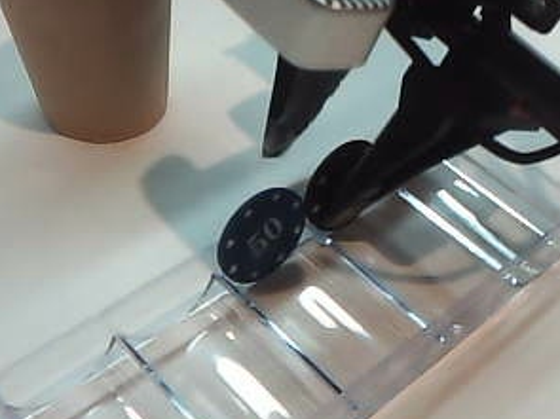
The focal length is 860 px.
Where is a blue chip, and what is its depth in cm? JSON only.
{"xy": [261, 236], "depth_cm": 29.8}
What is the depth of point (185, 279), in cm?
31.0
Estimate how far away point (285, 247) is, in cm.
31.1
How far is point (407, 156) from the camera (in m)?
0.289
